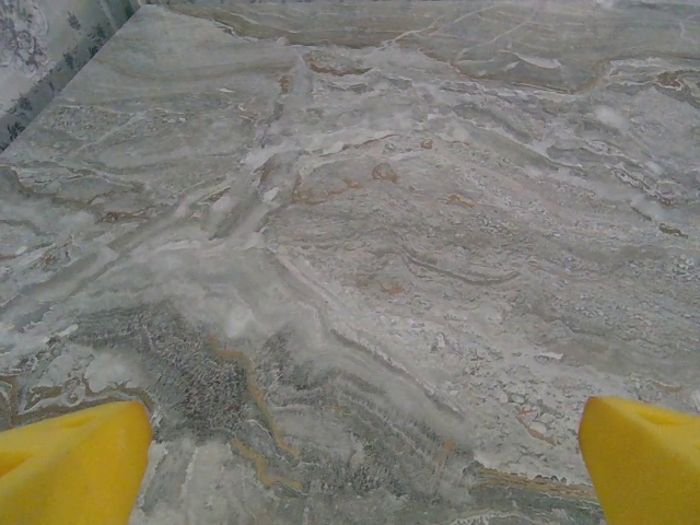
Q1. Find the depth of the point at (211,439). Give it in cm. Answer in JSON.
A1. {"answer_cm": 15.1}

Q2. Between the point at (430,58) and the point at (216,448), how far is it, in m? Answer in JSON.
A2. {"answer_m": 0.281}

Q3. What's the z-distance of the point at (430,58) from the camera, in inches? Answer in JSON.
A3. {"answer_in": 12.0}

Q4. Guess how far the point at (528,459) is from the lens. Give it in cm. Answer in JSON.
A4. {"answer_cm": 14.1}

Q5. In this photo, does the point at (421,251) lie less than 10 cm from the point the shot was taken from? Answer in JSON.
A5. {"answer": false}

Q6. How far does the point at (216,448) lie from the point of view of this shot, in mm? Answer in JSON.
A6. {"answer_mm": 149}

